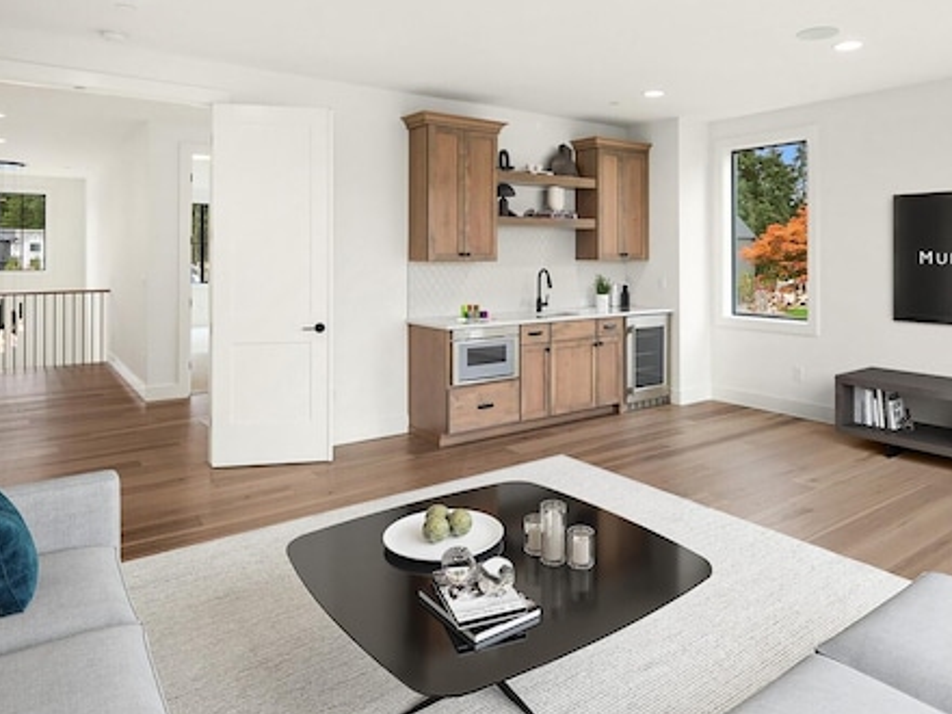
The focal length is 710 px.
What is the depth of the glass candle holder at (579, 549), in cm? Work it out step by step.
Edges: (581, 523), (580, 570)
True size ≈ 14.7 cm
Size in pixels = √((581 - 580)² + (570 - 523)²) = 47 px
Distance = focal length · true size / size in pixels = 710 · 14.7 / 47 = 222.1 cm
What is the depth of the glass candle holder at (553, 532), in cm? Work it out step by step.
Edges: (552, 498), (552, 566)
True size ≈ 21.8 cm
Size in pixels = 566 - 498 = 68 px
Distance = focal length · true size / size in pixels = 710 · 21.8 / 68 = 227.6 cm
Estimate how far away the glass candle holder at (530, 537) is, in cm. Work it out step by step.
Edges: (533, 512), (533, 557)
True size ≈ 14.9 cm
Size in pixels = 557 - 512 = 45 px
Distance = focal length · true size / size in pixels = 710 · 14.9 / 45 = 235.1 cm
